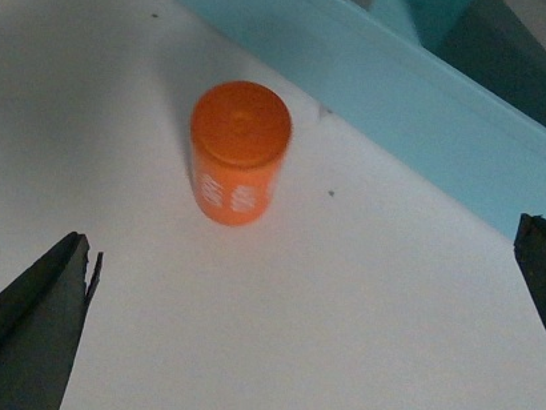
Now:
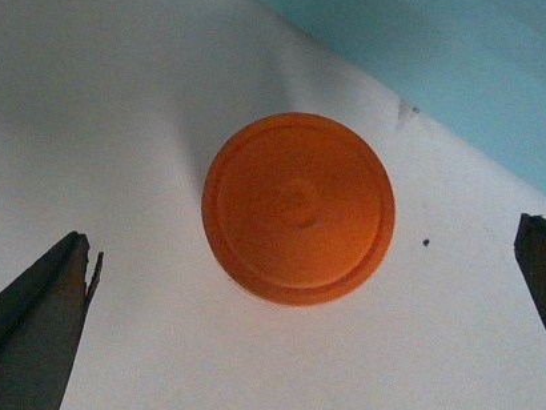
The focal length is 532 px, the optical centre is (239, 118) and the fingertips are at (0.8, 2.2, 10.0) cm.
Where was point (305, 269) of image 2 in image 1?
[242, 154]
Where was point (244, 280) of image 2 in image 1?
[208, 158]
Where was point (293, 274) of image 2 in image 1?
[236, 156]
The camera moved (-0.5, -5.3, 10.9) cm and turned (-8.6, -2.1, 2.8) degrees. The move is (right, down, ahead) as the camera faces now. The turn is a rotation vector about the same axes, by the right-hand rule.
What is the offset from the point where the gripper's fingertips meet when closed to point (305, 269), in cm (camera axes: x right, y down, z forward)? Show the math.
Same point in image 1: (242, 154)
Lens distortion: small
Corrected for the turn = (242, 154) rotated by (8.6, 2.1, -2.8) degrees = (261, 73)
Shift in y = 73 - 269 = -196 px
Pixels from centre = 73 - 118 = -45 px
Depth = (focal length * move down - pixels from centre * move ahead) / shift = (532 * (-5.3) - (-45) * 10.9) / (-196) = (-2819.6 - (-490.5)) / (-196) = -2329.1 / (-196) = 11.9 cm
Right of the camera = (x - centre x) * depth / focal length = (305 - 239) * 11.9 / 532 = 1.5 cm
Down from the camera = (y - centre y) * depth / focal length = (269 - 118) * 11.9 / 532 = 3.4 cm
Offset = (right, down, depth) - fingertips = (1.5, 3.4, 11.9) - (0.8, 2.2, 10.0) = (0.7, 1.2, 1.9) cm
Would closing now pinch that exact spot? no
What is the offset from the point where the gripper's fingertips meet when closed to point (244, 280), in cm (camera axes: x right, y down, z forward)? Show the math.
Same point in image 1: (208, 158)
Lens distortion: small
Corrected for the turn = (208, 158) rotated by (8.6, 2.1, -2.8) degrees = (228, 79)
Shift in y = 79 - 280 = -201 px
Pixels from centre = 79 - 118 = -39 px
Depth = (focal length * move down - pixels from centre * move ahead) / shift = (532 * (-5.3) - (-39) * 10.9) / (-201) = (-2819.6 - (-425.1)) / (-201) = -2394.5 / (-201) = 11.9 cm
Right of the camera = (x - centre x) * depth / focal length = (244 - 239) * 11.9 / 532 = 0.1 cm
Down from the camera = (y - centre y) * depth / focal length = (280 - 118) * 11.9 / 532 = 3.6 cm
Offset = (right, down, depth) - fingertips = (0.1, 3.6, 11.9) - (0.8, 2.2, 10.0) = (-0.7, 1.4, 1.9) cm
Would closing now pinch that exact spot? no
